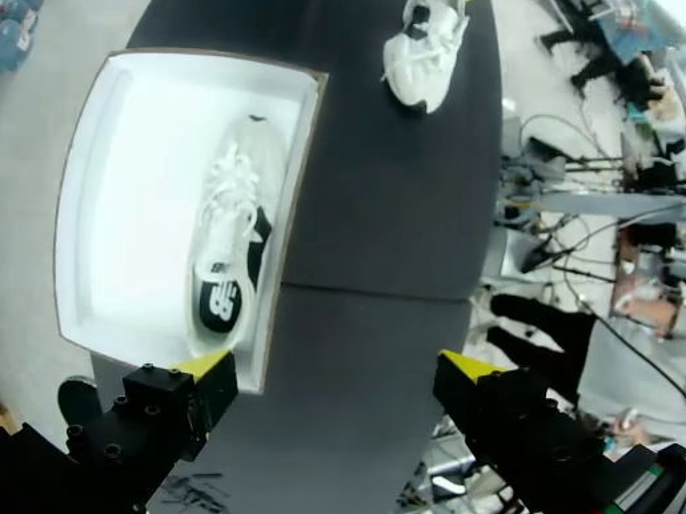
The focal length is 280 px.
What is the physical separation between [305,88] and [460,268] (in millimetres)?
379

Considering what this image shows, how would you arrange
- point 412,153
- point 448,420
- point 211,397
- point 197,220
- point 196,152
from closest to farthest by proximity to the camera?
point 211,397, point 197,220, point 196,152, point 412,153, point 448,420

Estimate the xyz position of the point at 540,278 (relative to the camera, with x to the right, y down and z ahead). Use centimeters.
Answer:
(98.4, 11.6, 115.3)

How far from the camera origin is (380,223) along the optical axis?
41.2cm

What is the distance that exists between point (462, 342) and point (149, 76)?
0.711m

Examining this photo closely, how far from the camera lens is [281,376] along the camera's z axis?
40.7 cm

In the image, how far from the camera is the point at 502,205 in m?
1.158

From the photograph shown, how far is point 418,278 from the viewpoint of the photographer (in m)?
0.445

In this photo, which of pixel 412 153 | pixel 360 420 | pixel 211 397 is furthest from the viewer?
pixel 360 420

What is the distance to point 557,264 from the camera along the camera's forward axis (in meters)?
1.337

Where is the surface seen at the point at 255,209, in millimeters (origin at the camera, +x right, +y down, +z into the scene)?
(-96, -52, 295)

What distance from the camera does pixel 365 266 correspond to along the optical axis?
0.417 meters

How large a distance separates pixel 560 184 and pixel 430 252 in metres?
1.341

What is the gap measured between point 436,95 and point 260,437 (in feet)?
2.095

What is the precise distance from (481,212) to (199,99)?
1.635 feet

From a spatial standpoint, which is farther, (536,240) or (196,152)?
(536,240)

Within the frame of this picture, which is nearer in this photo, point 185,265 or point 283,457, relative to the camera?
point 185,265

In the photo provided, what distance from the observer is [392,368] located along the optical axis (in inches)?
18.08

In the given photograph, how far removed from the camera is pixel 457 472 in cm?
124.8

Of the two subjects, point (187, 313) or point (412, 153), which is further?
point (412, 153)

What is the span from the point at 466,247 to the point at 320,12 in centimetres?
48.1

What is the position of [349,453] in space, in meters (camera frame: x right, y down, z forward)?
(0.015, 0.400, 0.471)

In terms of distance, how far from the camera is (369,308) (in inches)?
16.89
